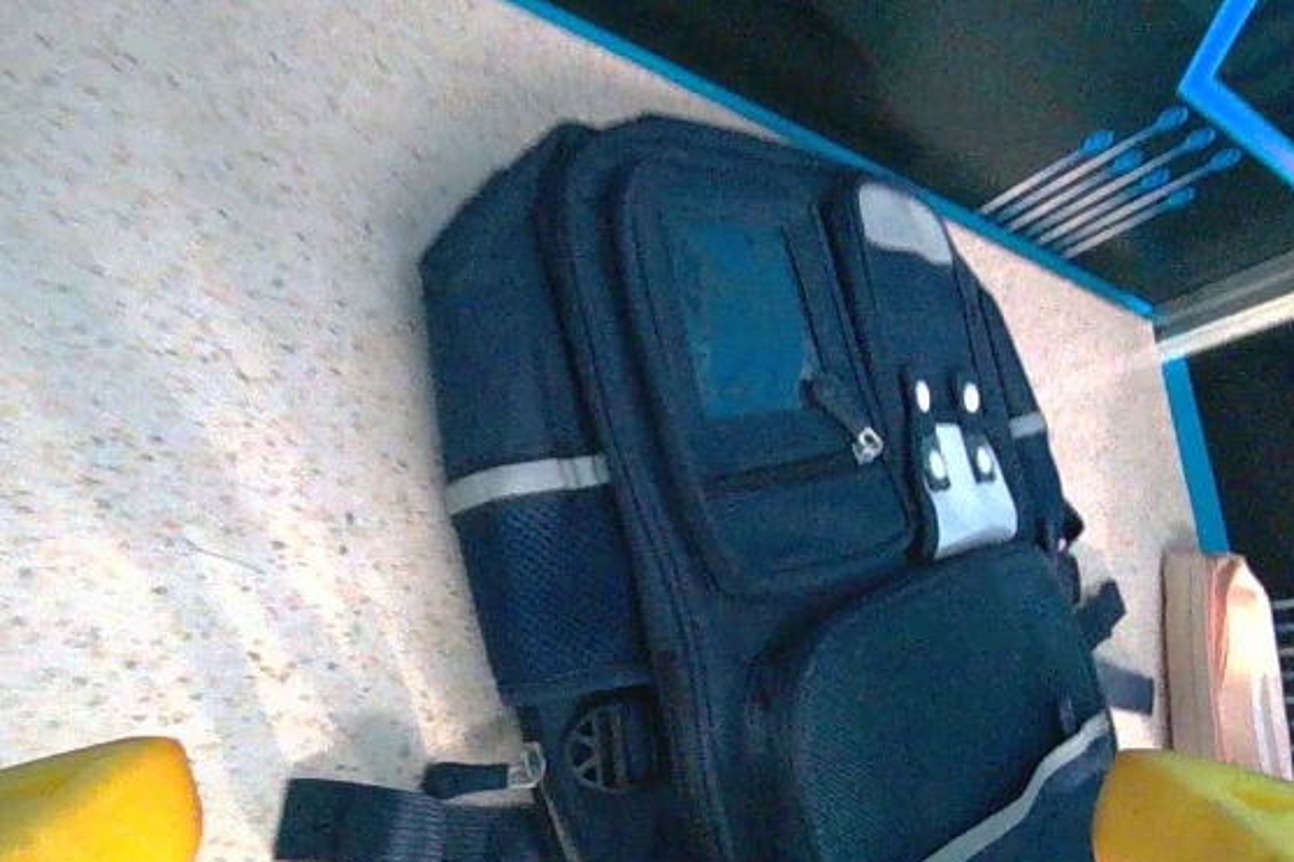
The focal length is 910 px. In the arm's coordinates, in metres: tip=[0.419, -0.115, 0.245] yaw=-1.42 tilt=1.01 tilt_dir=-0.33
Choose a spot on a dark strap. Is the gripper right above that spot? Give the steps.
Dark strap: pixel (377, 830)
Spot straight below the gripper: (189, 802)
Offset right in the image: about 0.047 m
Offset up in the image: about -0.007 m
Image right, in the arm's axes = (cos(yaw), sin(yaw)) = (cos(-1.42), sin(-1.42)) = (0.150, -0.989)
Image up, in the arm's axes = (-sin(yaw), cos(yaw)) = (0.989, 0.150)
Move = offset right * image right + offset up * image up = 0.047 * (0.150, -0.989) + (-0.007) * (0.989, 0.150) = (0.000, -0.048) m
New position = tip + move = (0.419, -0.115) + (0.000, -0.048) = (0.419, -0.163) m
Length of the move = sqrt(0.000^2 + (-0.048)^2) = 0.048 m
Lined up (within 0.02 m)? 0.048 >= 0.02, so no
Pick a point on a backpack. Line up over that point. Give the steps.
Backpack: pixel (767, 528)
Spot straight below the gripper: (189, 802)
Offset right in the image: about 0.163 m
Offset up in the image: about 0.097 m
Image right, in the arm's axes = (cos(yaw), sin(yaw)) = (cos(-1.42), sin(-1.42)) = (0.150, -0.989)
Image up, in the arm's axes = (-sin(yaw), cos(yaw)) = (0.989, 0.150)
Move = offset right * image right + offset up * image up = 0.163 * (0.150, -0.989) + 0.097 * (0.989, 0.150) = (0.120, -0.147) m
New position = tip + move = (0.419, -0.115) + (0.120, -0.147) = (0.539, -0.262) m
Length of the move = sqrt(0.120^2 + (-0.147)^2) = 0.190 m
Lined up before the move (within 0.02 m)? 0.190 >= 0.02, so no
